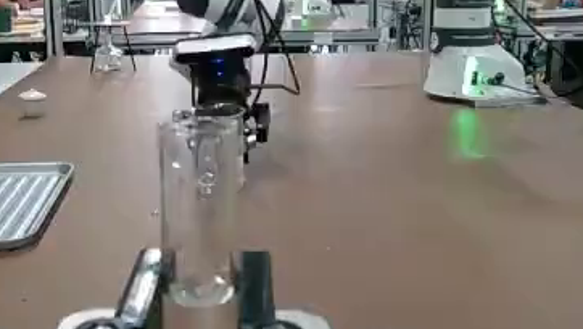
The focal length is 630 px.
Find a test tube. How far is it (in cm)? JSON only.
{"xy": [198, 147], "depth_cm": 14.0}
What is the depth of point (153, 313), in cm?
12.7
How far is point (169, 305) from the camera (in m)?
0.144
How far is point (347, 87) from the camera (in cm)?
140.7
